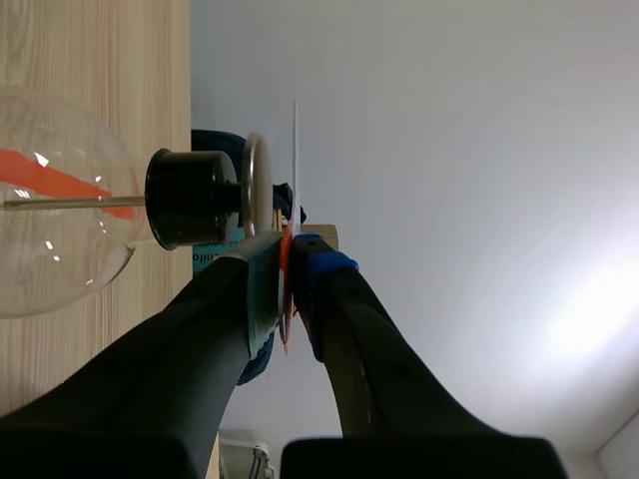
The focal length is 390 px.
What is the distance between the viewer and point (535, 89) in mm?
944

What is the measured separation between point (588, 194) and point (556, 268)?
28.1 centimetres

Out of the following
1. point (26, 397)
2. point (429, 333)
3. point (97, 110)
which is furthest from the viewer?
point (429, 333)

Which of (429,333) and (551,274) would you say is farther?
(429,333)

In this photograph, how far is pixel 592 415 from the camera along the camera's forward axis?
184.7 cm

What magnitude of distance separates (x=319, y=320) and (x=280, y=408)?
1.811 m

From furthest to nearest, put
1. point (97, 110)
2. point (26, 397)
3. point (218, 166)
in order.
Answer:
point (97, 110) > point (26, 397) > point (218, 166)

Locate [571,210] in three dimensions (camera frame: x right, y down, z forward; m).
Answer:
(0.725, -0.080, 1.140)

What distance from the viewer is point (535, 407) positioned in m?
1.807

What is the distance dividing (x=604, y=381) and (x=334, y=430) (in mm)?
1218

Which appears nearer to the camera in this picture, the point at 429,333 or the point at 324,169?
the point at 324,169

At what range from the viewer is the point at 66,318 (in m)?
0.269

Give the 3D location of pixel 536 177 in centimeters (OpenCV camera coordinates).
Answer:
(58.7, -16.7, 107.9)

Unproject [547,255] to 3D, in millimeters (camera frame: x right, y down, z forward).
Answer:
(711, 60, 1240)

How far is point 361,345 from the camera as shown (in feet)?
0.238

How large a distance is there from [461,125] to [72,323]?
3.144 feet

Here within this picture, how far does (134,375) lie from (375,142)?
1.007 meters

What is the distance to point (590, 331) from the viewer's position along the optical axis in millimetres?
1463

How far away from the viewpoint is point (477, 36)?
2.885ft

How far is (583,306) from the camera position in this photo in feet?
4.517

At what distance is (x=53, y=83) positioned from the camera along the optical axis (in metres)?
0.264

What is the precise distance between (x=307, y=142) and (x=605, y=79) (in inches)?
29.25

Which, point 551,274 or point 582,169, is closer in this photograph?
point 582,169
